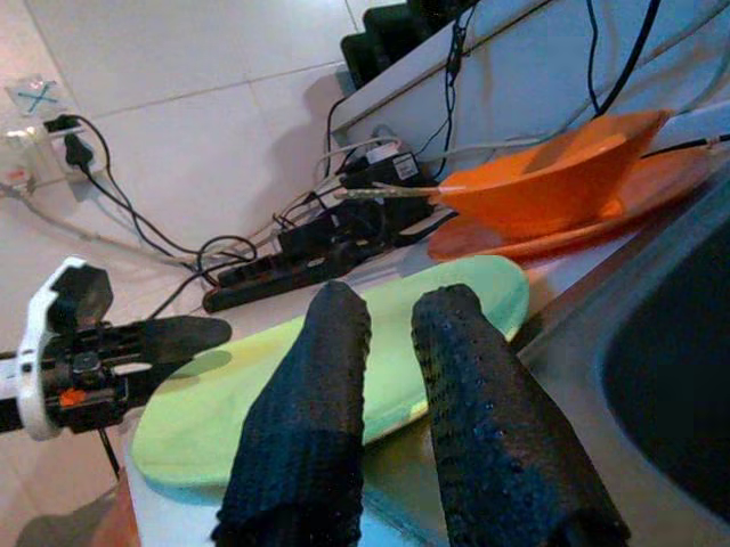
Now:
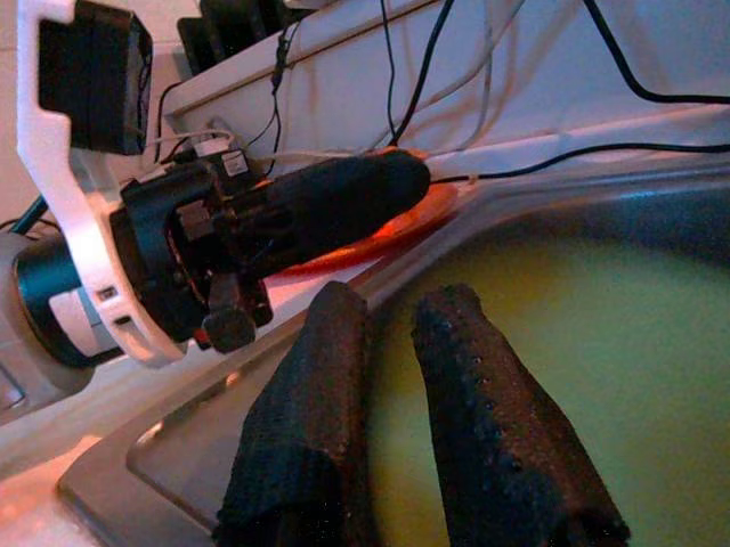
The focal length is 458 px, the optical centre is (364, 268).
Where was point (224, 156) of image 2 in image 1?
[394, 160]
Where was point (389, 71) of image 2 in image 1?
[590, 34]
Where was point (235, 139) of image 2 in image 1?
[403, 143]
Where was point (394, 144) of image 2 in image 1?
[598, 116]
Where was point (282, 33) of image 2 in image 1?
[455, 22]
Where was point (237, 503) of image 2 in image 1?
on the gripper
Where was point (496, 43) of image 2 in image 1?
out of view
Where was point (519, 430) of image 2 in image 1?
on the gripper
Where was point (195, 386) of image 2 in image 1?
hidden
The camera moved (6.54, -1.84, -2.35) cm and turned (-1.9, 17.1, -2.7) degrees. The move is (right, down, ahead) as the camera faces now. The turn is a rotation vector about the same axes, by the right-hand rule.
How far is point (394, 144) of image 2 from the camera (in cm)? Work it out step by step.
Same point in image 1: (598, 116)
Lens distortion: small
With the camera's turn undone = (598, 116) rotated by (1.9, -17.1, 2.7) degrees = (452, 122)
Disparity in x = 452 - 394 = 58 px
Pixels from centre = 452 - 364 = 88 px
Depth = (focal length * move right - pixels from centre * move ahead) / disparity = (458 * 6.54 - 88 * (-2.35)) / 58 = (2995.32 - (-206.8)) / 58 = 3202.12 / 58 = 55.2 cm
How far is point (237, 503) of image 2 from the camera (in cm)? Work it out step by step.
Same point in image 1: it moves with the camera, so can't triangulate
Depth ≈ 5.8 cm
